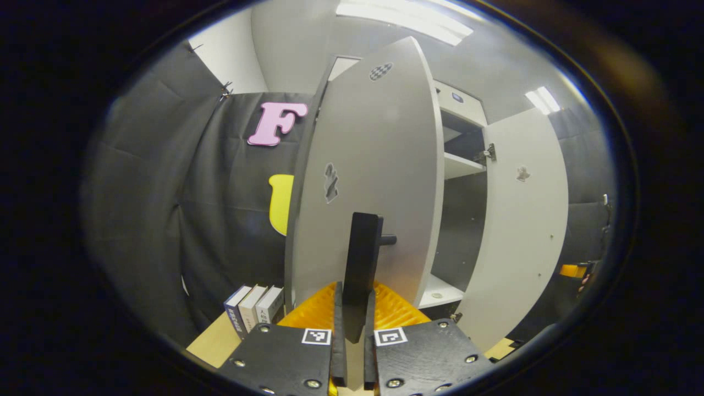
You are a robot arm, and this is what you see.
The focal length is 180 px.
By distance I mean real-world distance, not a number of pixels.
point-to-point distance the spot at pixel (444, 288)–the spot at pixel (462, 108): 68.3cm
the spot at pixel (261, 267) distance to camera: 69.3cm
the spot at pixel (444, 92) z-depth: 39.9cm
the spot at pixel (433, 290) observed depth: 46.5cm
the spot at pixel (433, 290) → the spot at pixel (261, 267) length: 73.0cm
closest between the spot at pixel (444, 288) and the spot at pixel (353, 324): the spot at pixel (353, 324)
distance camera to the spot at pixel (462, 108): 40.5cm
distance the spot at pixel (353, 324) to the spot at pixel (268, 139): 92.4cm
